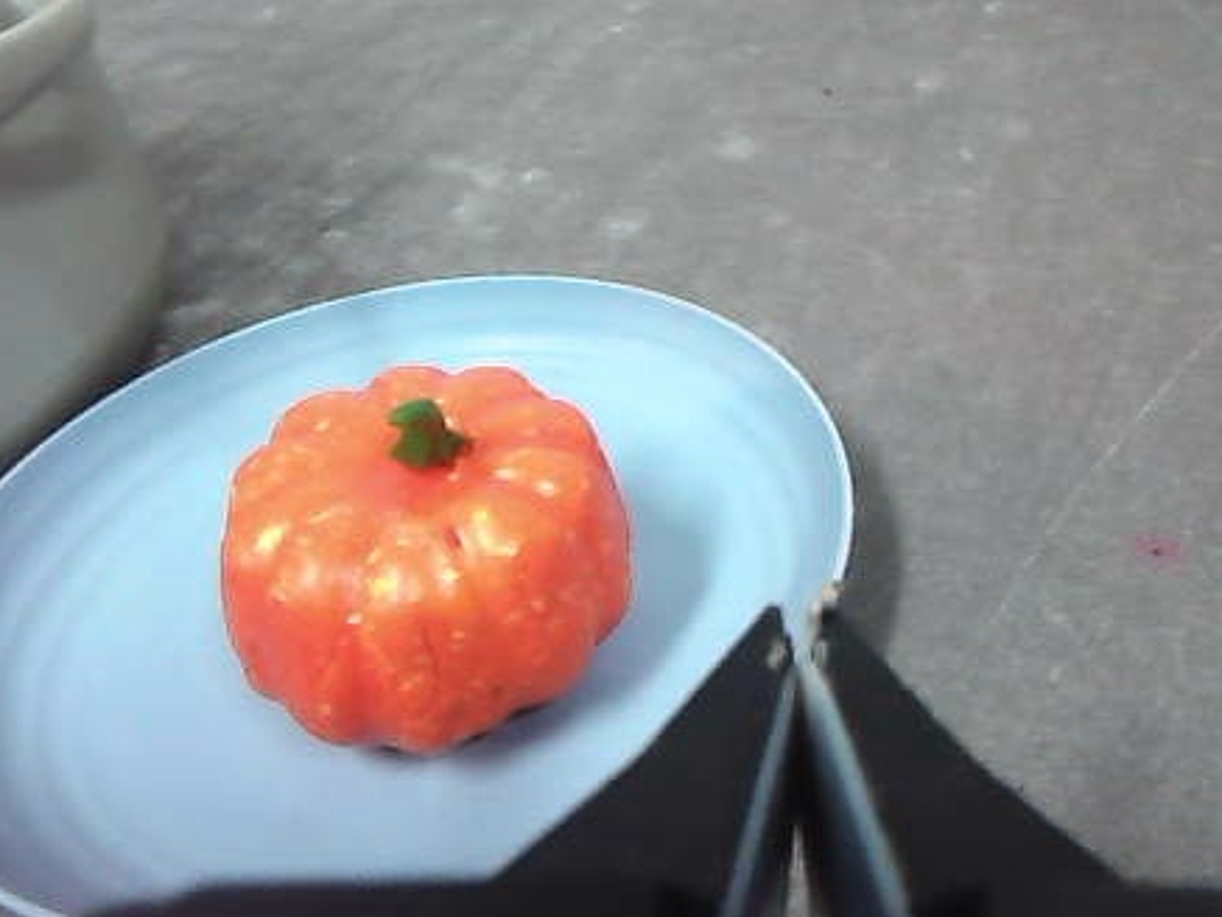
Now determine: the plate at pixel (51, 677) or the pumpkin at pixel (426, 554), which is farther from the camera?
The plate

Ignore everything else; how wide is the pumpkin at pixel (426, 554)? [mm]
76 mm

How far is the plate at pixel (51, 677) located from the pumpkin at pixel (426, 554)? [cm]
10.9 cm

